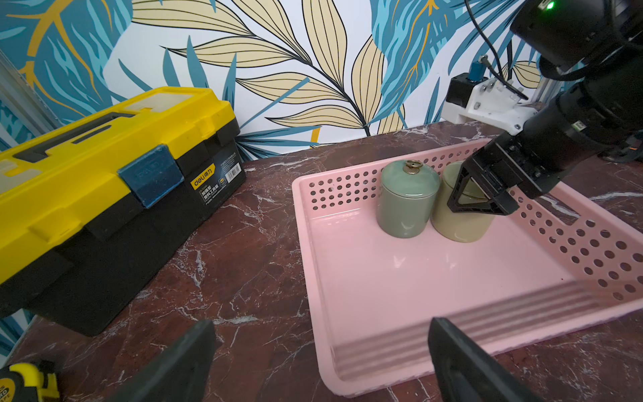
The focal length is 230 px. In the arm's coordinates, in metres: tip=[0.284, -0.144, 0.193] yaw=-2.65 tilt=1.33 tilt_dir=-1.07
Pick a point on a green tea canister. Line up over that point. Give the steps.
Green tea canister: at (405, 202)
Going straight down, the gripper lands at: (329, 391)
Offset right in the picture ≈ 0.108 m
Offset up in the picture ≈ 0.186 m
Picture right, in the arm's axes = (cos(yaw), sin(yaw)) = (cos(-2.65), sin(-2.65)) = (-0.882, -0.472)
Picture up, in the arm's axes = (-sin(yaw), cos(yaw)) = (0.472, -0.882)
Move = offset right × picture right + offset up × picture up = 0.108 × (-0.882, -0.472) + 0.186 × (0.472, -0.882) = (-0.007, -0.215) m
Goal = tip + move = (0.284, -0.144) + (-0.007, -0.215) = (0.277, -0.359) m
Length of the move = √((-0.007)² + (-0.215)²) = 0.215 m
Lined up before moving (within 0.02 m)? 0.215 ≥ 0.02, so no
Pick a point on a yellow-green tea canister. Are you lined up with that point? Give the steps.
Yellow-green tea canister: at (459, 225)
Going straight down, the gripper lands at: (329, 391)
Offset right in the picture ≈ 0.188 m
Offset up in the picture ≈ 0.177 m
Picture right, in the arm's axes = (cos(yaw), sin(yaw)) = (cos(-2.65), sin(-2.65)) = (-0.882, -0.472)
Picture up, in the arm's axes = (-sin(yaw), cos(yaw)) = (0.472, -0.882)
Move = offset right × picture right + offset up × picture up = 0.188 × (-0.882, -0.472) + 0.177 × (0.472, -0.882) = (-0.082, -0.245) m
Goal = tip + move = (0.284, -0.144) + (-0.082, -0.245) = (0.202, -0.389) m
Length of the move = √((-0.082)² + (-0.245)²) = 0.258 m
Lined up (within 0.02 m)? 0.258 ≥ 0.02, so no
